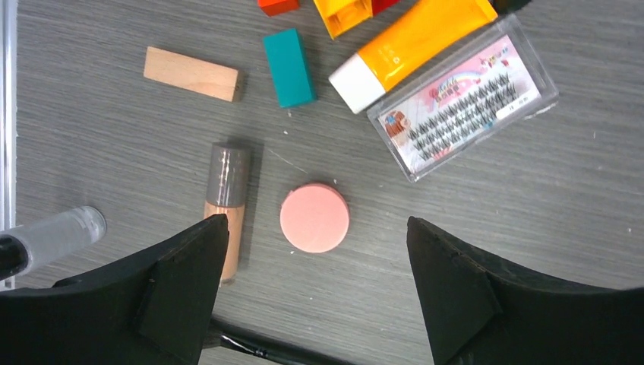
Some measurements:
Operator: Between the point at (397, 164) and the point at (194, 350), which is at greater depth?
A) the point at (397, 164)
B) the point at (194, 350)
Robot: A
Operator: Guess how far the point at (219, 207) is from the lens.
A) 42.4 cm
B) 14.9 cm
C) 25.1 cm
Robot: C
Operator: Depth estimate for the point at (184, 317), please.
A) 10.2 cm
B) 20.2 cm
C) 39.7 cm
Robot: A
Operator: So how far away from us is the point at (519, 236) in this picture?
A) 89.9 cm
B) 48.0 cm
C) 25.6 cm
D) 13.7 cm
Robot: C
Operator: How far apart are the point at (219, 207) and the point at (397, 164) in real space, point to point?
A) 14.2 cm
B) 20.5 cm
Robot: A
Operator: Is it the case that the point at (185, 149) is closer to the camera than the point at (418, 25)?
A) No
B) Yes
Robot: A
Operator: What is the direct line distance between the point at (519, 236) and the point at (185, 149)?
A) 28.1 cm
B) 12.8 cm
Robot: A
